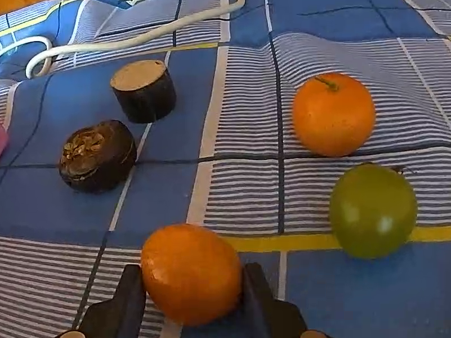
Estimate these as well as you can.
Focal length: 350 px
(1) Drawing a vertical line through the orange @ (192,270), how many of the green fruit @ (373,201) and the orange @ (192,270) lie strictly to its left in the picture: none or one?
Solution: None.
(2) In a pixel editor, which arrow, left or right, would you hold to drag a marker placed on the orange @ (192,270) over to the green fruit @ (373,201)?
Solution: Right.
